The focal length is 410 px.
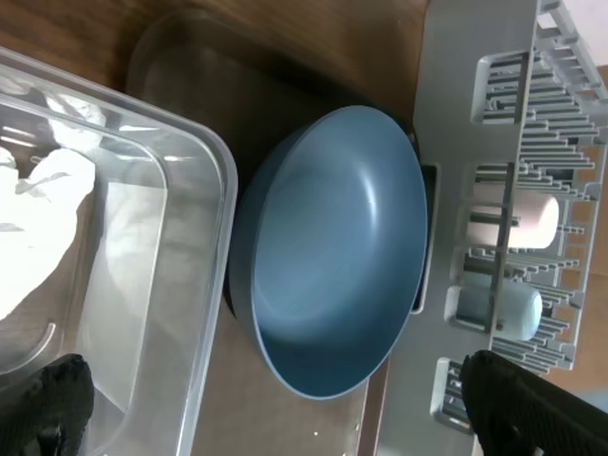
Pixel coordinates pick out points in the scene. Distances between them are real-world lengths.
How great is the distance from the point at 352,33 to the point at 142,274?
0.889 feet

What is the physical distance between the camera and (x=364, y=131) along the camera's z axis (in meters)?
0.301

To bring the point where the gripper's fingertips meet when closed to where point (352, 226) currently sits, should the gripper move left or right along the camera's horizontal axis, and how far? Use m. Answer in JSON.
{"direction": "right", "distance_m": 0.049}

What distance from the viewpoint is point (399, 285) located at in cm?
36.3

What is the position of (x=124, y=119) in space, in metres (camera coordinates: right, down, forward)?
(-0.054, -0.033, 0.121)

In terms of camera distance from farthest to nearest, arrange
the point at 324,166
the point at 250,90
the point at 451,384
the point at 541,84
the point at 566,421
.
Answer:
the point at 541,84, the point at 451,384, the point at 324,166, the point at 250,90, the point at 566,421

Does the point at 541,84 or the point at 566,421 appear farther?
the point at 541,84

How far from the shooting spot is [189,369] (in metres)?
0.141

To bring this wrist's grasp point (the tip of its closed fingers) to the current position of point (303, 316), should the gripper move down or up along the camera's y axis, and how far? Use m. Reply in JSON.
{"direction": "down", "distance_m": 0.036}

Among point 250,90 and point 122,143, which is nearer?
point 122,143

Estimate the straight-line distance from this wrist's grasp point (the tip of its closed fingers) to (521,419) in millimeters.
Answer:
51

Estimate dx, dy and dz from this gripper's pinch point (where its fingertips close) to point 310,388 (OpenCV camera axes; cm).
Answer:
(1.2, 7.3, 18.0)

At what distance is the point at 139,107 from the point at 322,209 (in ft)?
0.733

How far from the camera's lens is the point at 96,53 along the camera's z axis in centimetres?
19.1

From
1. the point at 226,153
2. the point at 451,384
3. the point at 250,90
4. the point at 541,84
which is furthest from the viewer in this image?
the point at 541,84

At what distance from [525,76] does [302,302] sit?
0.273 metres

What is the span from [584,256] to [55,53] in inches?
32.87

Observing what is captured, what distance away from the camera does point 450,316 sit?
40.4cm

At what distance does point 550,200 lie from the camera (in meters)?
0.440

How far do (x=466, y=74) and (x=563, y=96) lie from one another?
248 mm

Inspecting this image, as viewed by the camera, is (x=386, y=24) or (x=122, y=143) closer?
(x=122, y=143)

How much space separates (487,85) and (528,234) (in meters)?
0.161

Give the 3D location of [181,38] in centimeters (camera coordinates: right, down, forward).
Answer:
(-6.8, -10.4, 22.2)

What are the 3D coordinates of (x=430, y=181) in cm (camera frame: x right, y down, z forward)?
(12.3, -4.5, 41.4)

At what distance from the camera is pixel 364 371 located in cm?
31.5

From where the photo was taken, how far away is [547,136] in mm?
542

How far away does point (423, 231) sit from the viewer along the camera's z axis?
14.15 inches
